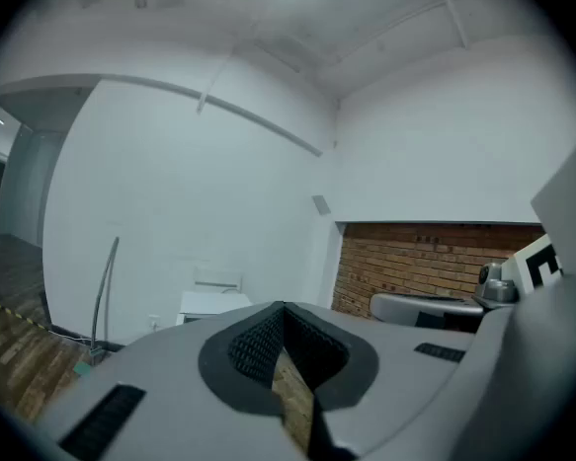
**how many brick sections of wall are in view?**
There's one, over on the right.

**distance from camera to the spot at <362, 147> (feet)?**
4.3 ft

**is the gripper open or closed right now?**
Looks closed at the tips.

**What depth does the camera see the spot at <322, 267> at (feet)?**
4.6 ft

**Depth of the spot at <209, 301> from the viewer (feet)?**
2.6 ft

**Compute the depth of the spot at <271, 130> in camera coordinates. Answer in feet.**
3.8 ft

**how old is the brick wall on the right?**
Can't tell the wall's age from a photo.

